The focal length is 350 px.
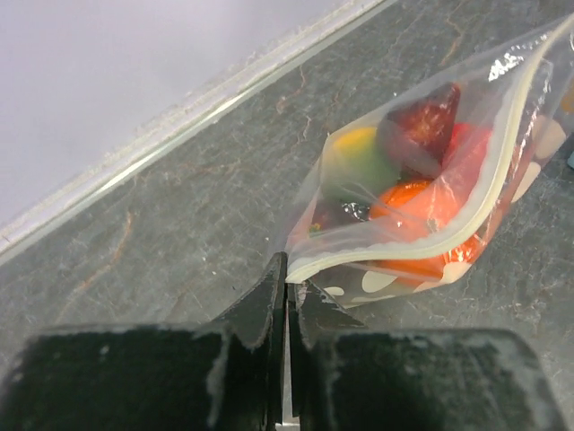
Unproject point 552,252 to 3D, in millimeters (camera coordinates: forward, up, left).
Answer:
(333, -36, -251)

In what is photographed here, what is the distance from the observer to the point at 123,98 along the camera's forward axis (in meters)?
0.481

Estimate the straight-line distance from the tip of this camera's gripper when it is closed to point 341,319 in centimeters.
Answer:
6.9

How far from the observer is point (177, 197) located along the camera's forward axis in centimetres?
47.0

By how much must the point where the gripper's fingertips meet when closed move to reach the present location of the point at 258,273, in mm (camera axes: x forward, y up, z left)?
(239, -45, 35)

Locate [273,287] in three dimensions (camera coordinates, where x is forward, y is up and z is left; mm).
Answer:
(104, -22, 6)

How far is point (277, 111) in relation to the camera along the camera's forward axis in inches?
20.14

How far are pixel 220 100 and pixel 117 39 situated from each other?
15.9 cm

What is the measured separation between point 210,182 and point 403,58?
334 millimetres

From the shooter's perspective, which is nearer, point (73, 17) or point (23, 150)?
point (73, 17)

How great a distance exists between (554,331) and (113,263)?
1.558 feet

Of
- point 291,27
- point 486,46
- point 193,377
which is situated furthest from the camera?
point 291,27

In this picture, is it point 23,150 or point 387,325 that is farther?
point 23,150

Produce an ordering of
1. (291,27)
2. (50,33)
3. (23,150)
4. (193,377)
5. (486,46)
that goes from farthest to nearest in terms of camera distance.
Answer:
1. (291,27)
2. (486,46)
3. (23,150)
4. (50,33)
5. (193,377)

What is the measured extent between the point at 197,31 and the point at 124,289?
0.356m

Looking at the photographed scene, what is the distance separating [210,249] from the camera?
41.7 centimetres

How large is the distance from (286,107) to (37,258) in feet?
1.322

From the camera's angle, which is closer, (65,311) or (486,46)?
(65,311)

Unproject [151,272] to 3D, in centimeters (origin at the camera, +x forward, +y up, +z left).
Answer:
(41.9, -6.9, 17.0)

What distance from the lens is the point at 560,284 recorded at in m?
0.318

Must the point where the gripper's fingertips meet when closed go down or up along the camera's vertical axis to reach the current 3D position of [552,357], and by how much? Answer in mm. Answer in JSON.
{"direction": "down", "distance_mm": 101}

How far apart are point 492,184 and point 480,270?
0.657 feet

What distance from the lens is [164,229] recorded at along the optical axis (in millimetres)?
447

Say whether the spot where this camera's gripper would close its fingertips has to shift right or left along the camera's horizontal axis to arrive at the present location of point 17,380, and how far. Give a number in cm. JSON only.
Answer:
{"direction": "left", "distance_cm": 2.2}

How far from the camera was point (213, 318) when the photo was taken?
0.373 meters

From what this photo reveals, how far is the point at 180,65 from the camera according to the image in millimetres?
500

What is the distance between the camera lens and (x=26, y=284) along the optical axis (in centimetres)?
45.1
